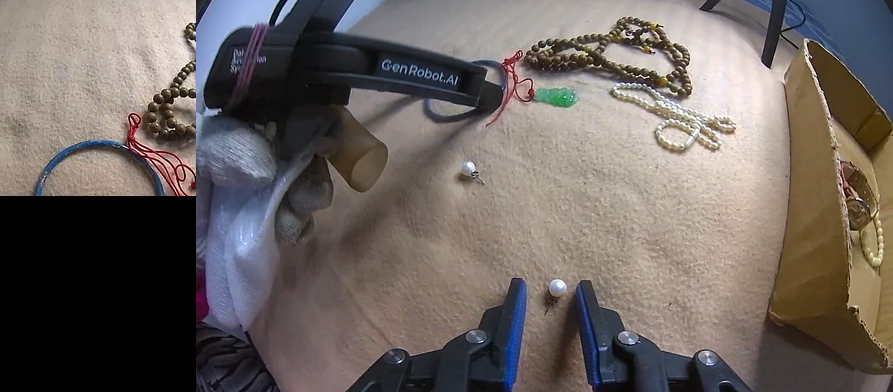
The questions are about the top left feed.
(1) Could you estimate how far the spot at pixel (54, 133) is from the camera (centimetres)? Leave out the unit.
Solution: 13
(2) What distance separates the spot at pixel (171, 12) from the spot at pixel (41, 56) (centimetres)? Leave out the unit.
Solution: 14
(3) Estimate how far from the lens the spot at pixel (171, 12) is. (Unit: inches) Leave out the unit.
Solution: 9
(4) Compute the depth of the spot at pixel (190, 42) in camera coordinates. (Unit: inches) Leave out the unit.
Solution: 8
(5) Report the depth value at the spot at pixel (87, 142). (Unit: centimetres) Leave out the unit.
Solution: 13
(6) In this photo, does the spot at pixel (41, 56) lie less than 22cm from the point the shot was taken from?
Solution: Yes
